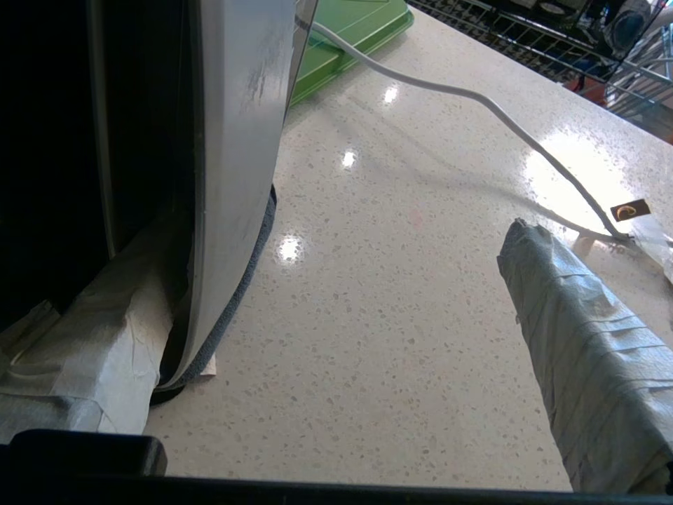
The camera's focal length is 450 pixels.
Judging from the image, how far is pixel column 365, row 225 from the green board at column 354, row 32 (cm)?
about 25.2 centimetres

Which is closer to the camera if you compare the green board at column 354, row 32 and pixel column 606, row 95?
the green board at column 354, row 32

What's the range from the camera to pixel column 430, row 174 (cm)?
about 42.1 centimetres

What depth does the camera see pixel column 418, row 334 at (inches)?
about 12.3 inches

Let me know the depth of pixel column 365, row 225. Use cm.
about 35.8 centimetres

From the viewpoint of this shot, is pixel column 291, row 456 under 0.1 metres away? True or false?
false

